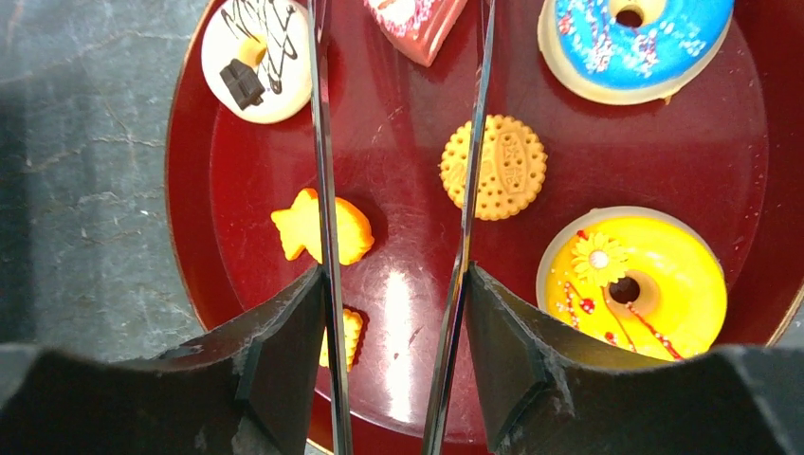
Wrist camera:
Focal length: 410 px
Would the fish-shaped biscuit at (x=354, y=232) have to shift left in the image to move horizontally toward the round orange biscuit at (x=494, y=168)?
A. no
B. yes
A
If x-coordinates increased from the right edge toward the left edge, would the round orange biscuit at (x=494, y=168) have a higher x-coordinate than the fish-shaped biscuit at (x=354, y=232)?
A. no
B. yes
A
